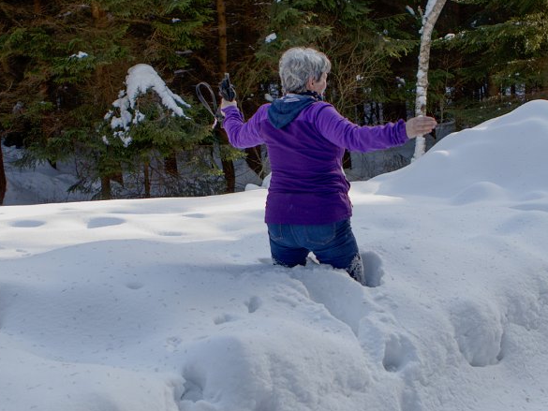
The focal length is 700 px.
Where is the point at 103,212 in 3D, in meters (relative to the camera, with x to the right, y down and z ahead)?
(-1.39, 0.05, 5.91)

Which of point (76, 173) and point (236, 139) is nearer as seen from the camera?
point (236, 139)

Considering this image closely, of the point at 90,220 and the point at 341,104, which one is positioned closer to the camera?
the point at 90,220

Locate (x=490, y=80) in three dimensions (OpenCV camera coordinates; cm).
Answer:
(572, -330, 1817)

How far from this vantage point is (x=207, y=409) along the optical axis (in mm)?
2730

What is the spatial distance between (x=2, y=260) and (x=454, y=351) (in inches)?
96.1

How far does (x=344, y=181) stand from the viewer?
12.1 ft

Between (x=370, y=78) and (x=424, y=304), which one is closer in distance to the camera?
(x=424, y=304)

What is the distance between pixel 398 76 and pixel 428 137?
2.13 m

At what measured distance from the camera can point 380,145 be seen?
3233 mm

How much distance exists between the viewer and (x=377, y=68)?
54.7 feet

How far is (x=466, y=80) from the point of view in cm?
1956

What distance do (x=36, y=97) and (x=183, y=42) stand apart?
315 centimetres

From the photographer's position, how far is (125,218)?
549cm

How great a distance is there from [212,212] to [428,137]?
15661 mm

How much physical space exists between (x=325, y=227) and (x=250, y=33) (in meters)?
13.6

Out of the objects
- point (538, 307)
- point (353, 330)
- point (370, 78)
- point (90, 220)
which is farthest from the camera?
point (370, 78)

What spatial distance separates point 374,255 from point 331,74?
39.7 ft

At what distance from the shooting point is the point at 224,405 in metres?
2.75

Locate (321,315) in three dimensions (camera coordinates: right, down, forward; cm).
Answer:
(24, 54, 347)

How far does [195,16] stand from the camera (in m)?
14.7

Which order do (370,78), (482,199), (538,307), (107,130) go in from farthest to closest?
(370,78), (107,130), (482,199), (538,307)

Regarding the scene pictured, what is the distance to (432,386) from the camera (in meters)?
3.32
